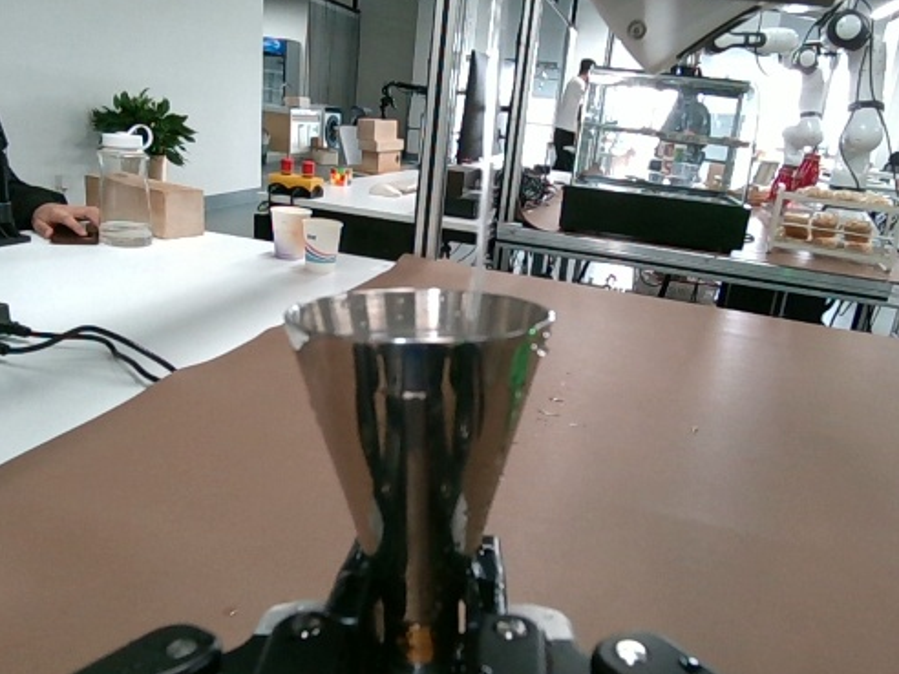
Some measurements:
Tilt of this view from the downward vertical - 72 degrees
